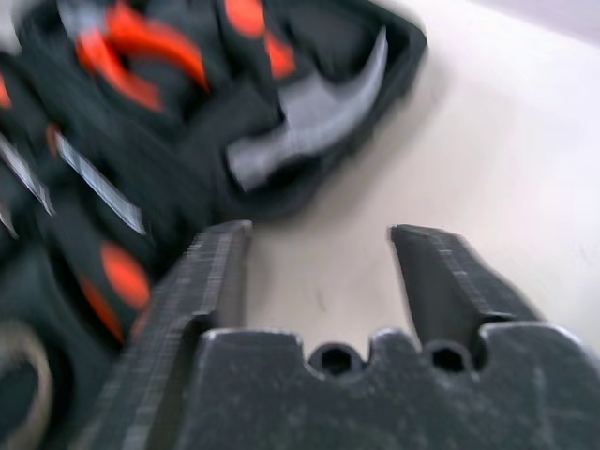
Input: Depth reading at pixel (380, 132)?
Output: about 204 mm
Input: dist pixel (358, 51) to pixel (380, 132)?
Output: about 45 mm
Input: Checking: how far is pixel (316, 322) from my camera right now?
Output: about 163 mm
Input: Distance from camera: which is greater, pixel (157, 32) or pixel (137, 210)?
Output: pixel (157, 32)
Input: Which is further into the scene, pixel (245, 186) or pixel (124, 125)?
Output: pixel (124, 125)
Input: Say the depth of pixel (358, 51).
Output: about 199 mm
